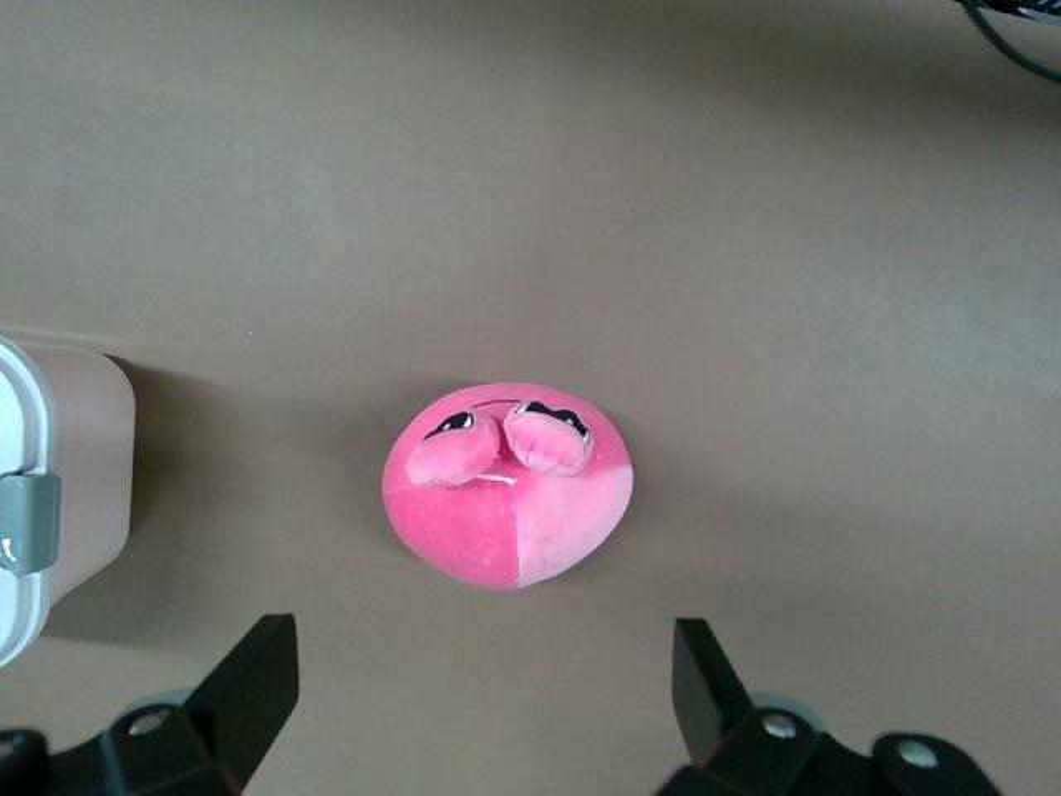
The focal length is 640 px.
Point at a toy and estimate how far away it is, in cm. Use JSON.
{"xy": [509, 488], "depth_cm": 41.5}
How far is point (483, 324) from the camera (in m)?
0.549
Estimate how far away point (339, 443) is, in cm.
56.0
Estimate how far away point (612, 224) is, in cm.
54.0
